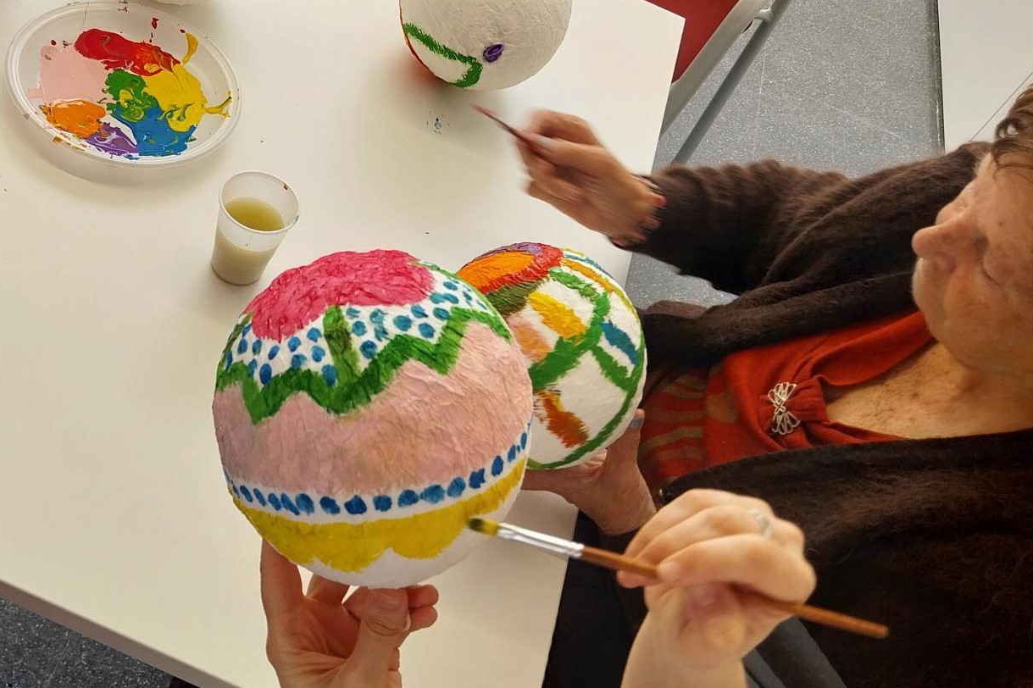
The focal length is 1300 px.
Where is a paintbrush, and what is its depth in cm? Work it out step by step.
Position in the image: (652, 572)
Opposite edges: (469, 524), (887, 635)
Size in the image = √((887 - 469)² + (635 - 524)²) = 432 px
Real size ≈ 20.5 cm
Depth = focal length · real size / size in the image = 1300 · 20.5 / 432 = 61.7 cm
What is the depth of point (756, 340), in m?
0.961
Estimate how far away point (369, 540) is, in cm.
66.0
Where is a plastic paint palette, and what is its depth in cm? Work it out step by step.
Position in the image: (124, 83)
Opposite edges: (8, 53), (239, 114)
Size in the image = √((239 - 8)² + (114 - 53)²) = 239 px
Real size ≈ 17.9 cm
Depth = focal length · real size / size in the image = 1300 · 17.9 / 239 = 97.4 cm
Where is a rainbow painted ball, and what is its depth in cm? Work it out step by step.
Position in the image: (370, 415)
Opposite edges: (353, 252), (388, 584)
Size in the image = √((388 - 353)² + (584 - 252)²) = 334 px
Real size ≈ 16.9 cm
Depth = focal length · real size / size in the image = 1300 · 16.9 / 334 = 65.8 cm
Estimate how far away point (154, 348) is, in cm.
84.9
